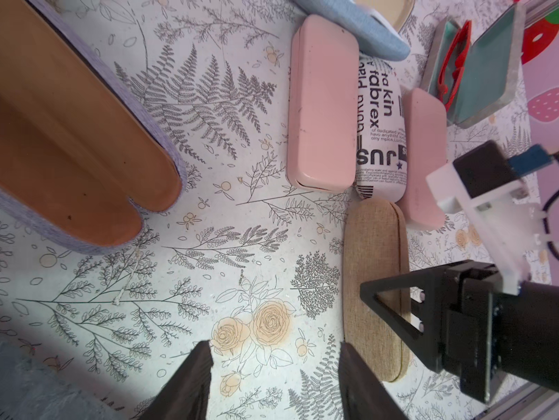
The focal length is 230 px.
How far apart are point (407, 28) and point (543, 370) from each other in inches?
15.90

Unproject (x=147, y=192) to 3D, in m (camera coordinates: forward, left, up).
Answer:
(0.175, 0.098, 0.012)

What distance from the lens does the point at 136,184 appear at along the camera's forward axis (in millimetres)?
175

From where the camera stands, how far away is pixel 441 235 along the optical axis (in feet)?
1.086

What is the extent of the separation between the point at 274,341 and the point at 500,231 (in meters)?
0.193

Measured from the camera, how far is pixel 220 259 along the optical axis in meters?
0.208

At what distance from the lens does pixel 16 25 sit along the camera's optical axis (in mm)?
140

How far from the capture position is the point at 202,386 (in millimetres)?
80

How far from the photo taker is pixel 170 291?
0.623ft

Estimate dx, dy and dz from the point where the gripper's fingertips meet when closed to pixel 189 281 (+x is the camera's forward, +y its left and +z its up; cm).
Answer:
(10.2, 7.7, -0.3)

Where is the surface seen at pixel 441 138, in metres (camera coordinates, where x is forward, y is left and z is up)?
(0.305, -0.210, 0.086)

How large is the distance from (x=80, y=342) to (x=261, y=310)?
0.440 ft

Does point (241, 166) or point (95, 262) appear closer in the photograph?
point (95, 262)

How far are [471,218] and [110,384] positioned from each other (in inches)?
10.91

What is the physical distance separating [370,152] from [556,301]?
173 mm

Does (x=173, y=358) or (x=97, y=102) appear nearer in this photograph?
(x=97, y=102)

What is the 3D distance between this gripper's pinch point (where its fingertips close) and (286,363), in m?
0.153

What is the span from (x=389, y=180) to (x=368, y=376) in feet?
0.716

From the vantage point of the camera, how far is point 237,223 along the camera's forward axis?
0.714ft

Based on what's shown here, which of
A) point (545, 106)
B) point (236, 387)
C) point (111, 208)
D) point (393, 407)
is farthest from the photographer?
point (545, 106)

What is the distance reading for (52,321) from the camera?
160 millimetres

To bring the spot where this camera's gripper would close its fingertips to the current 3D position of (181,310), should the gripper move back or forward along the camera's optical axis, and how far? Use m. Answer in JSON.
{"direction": "forward", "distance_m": 0.098}

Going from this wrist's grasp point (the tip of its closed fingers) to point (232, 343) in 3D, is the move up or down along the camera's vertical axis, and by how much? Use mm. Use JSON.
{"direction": "down", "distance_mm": 57}

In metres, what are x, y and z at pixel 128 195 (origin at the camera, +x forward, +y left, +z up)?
(0.180, 0.115, 0.010)

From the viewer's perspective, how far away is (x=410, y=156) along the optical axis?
27.7 centimetres

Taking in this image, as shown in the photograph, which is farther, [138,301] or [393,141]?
[393,141]

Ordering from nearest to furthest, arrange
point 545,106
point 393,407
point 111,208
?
1. point 393,407
2. point 111,208
3. point 545,106
